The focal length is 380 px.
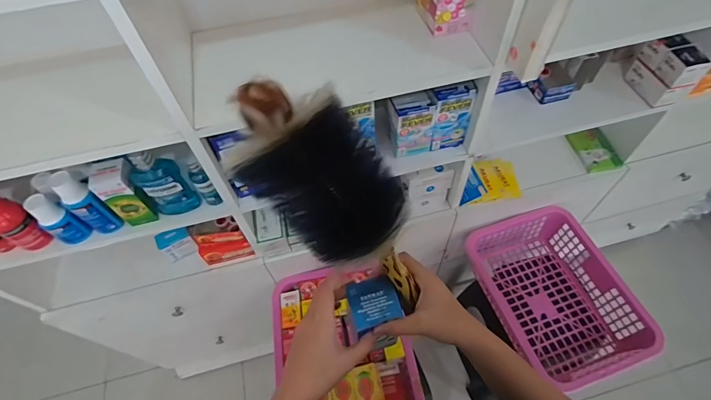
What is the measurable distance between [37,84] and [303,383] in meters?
0.654

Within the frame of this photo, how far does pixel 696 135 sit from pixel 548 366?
988mm

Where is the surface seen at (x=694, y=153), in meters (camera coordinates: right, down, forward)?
(1.131, -0.157, 1.256)

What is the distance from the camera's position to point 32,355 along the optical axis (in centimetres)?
167.4

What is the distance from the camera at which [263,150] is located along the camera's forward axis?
0.338 m

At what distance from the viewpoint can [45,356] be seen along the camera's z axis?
1715 mm

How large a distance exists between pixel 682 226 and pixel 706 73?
3.266ft

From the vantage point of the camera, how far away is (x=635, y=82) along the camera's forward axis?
83.6cm

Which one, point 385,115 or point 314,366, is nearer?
point 314,366

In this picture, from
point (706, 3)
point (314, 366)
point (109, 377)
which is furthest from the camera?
point (109, 377)

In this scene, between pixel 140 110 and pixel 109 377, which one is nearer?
pixel 140 110

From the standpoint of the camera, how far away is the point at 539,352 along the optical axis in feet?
3.236

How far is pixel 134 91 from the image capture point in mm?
636

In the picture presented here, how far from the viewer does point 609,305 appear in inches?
38.70

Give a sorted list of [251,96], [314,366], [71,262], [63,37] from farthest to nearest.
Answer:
[71,262] > [63,37] > [314,366] > [251,96]

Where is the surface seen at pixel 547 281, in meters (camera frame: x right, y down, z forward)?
(0.539, 0.228, 1.073)

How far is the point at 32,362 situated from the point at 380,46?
1.993 meters

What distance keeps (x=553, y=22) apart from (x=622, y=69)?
22.08 inches

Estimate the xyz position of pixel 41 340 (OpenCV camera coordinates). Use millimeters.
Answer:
(-1375, 614, 1705)

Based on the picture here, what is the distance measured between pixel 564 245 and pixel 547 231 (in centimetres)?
5.6

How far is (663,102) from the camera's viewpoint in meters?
0.811

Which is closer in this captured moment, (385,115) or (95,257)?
(385,115)

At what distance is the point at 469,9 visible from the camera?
24.34 inches
